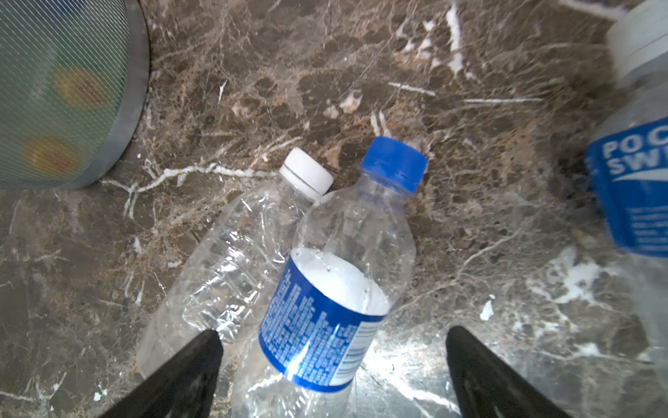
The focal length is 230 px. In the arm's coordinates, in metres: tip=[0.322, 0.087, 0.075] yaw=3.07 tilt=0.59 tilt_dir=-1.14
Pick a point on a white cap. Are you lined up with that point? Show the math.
White cap: at (302, 171)
Going straight down, the gripper lands at: (335, 333)
Error right in the image ≈ -0.027 m
Error up in the image ≈ 0.071 m
Image right, in the arm's axes = (cos(yaw), sin(yaw)) = (cos(3.07), sin(3.07)) = (-0.997, 0.072)
Image up, in the arm's axes = (-sin(yaw), cos(yaw)) = (-0.072, -0.997)
Move = error right × image right + error up × image up = -0.027 × (-0.997, 0.072) + 0.071 × (-0.072, -0.997) = (0.022, -0.073) m
Target = tip + move = (0.322, 0.087) + (0.022, -0.073) = (0.344, 0.014) m
Distance to move = √(0.022² + (-0.073)²) = 0.076 m
Lined up (within 0.02 m)? 0.076 ≥ 0.02, so no
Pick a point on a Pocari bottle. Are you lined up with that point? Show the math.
Pocari bottle: at (307, 369)
Going straight down, the gripper lands at: (335, 333)
Error right in the image ≈ -0.013 m
Error up in the image ≈ -0.016 m
Image right, in the arm's axes = (cos(yaw), sin(yaw)) = (cos(3.07), sin(3.07)) = (-0.997, 0.072)
Image up, in the arm's axes = (-sin(yaw), cos(yaw)) = (-0.072, -0.997)
Move = error right × image right + error up × image up = -0.013 × (-0.997, 0.072) + (-0.016) × (-0.072, -0.997) = (0.014, 0.015) m
Target = tip + move = (0.322, 0.087) + (0.014, 0.015) = (0.336, 0.102) m
Distance to move = √(0.014² + 0.015²) = 0.021 m
Lined up (within 0.02 m)? 0.021 ≥ 0.02, so no
